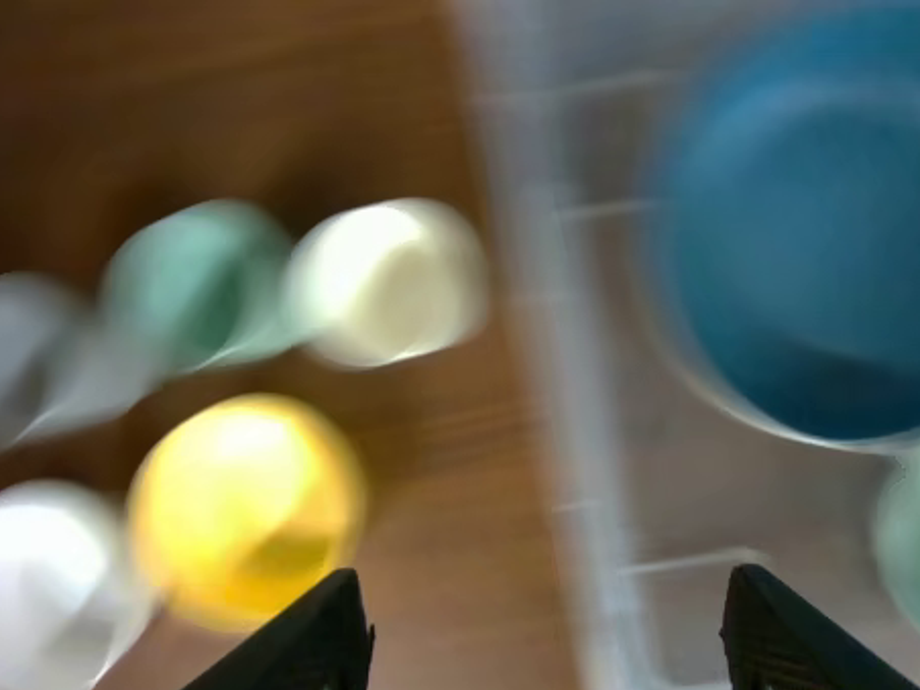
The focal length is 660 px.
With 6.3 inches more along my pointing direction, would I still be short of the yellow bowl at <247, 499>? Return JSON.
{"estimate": true}

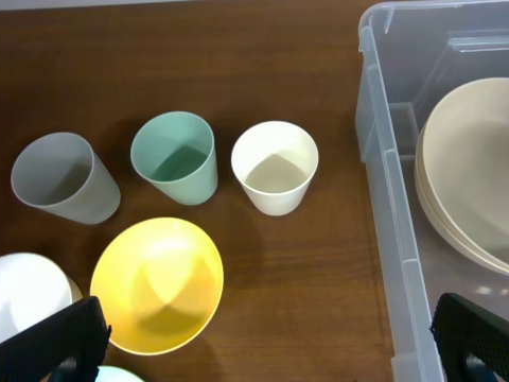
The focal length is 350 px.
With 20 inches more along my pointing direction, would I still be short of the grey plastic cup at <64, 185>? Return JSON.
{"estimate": false}

